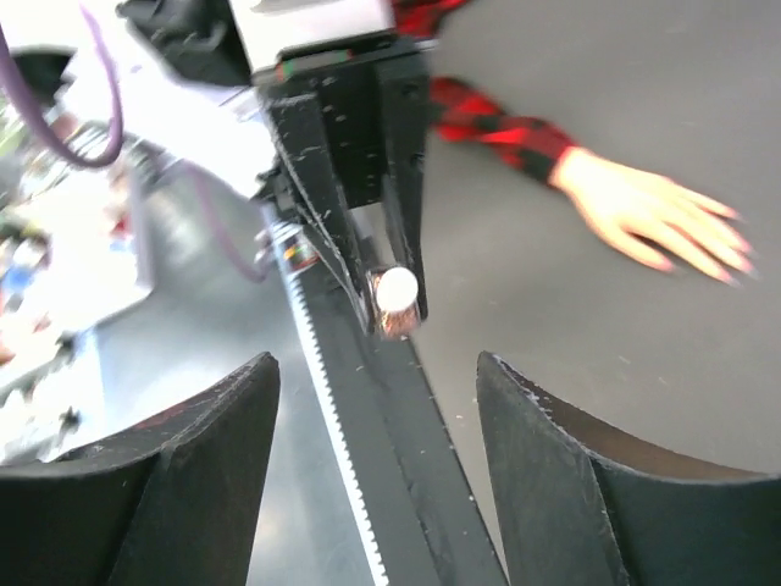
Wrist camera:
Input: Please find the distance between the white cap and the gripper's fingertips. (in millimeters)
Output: approx 49 mm
